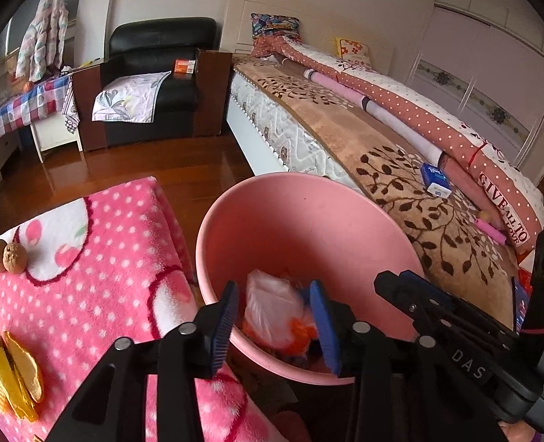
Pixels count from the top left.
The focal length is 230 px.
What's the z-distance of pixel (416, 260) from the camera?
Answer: It's roughly 0.205 meters from the lens.
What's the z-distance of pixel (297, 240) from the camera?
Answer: It's roughly 0.322 meters from the lens.
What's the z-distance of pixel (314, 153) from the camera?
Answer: It's roughly 0.549 meters from the lens.
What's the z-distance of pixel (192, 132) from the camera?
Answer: It's roughly 1.227 meters from the lens.
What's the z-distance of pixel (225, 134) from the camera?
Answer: It's roughly 1.362 meters from the lens.
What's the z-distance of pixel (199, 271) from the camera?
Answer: It's roughly 0.148 meters from the lens.
